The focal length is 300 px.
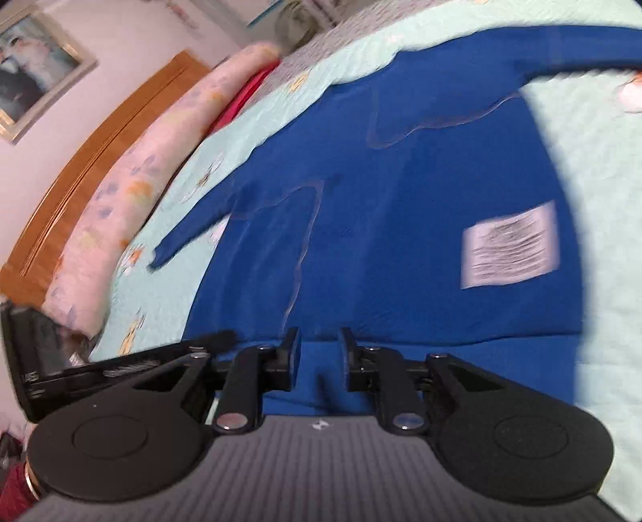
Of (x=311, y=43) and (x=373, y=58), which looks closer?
(x=373, y=58)

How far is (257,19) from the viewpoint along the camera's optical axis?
1.839 metres

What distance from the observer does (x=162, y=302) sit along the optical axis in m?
0.473

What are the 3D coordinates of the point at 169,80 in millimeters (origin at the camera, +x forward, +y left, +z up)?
(1375, 921, 1089)

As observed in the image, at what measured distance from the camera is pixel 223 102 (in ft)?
3.803

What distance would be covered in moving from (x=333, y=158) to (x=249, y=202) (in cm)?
15.3

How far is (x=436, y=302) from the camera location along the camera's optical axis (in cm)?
16.1

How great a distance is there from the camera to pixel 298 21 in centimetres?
183.0

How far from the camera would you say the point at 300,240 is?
0.284 meters

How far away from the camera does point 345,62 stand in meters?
0.598

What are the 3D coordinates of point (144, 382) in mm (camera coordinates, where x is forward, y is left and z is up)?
(68, 50, -33)

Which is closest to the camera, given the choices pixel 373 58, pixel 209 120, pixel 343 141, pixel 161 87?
pixel 343 141

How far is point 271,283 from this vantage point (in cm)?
27.8

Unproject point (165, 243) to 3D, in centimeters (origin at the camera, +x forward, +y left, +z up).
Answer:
(64.0, 37.2, 4.4)

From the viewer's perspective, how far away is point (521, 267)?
133mm

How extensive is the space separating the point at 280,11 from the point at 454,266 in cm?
261.8

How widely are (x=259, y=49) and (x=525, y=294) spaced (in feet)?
5.873

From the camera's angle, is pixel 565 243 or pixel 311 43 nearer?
pixel 565 243

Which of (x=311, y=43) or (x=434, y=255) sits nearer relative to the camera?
(x=434, y=255)

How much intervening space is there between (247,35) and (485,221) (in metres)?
2.779

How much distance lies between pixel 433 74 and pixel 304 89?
44.1 cm

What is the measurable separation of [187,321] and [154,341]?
0.417 feet

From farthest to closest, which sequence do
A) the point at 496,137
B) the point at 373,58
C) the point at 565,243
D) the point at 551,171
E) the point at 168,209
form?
1. the point at 168,209
2. the point at 373,58
3. the point at 496,137
4. the point at 551,171
5. the point at 565,243
